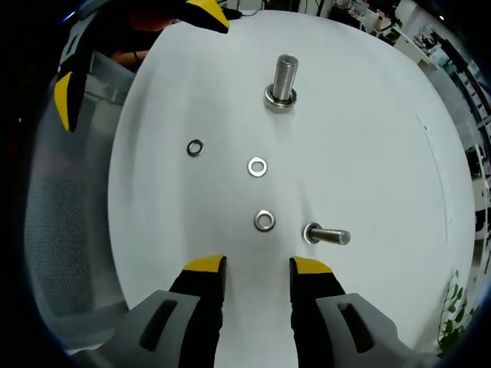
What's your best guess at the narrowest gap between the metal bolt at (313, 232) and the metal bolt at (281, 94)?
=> 11.7 cm
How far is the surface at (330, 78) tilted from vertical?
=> 90°
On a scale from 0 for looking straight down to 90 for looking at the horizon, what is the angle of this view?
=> 14°
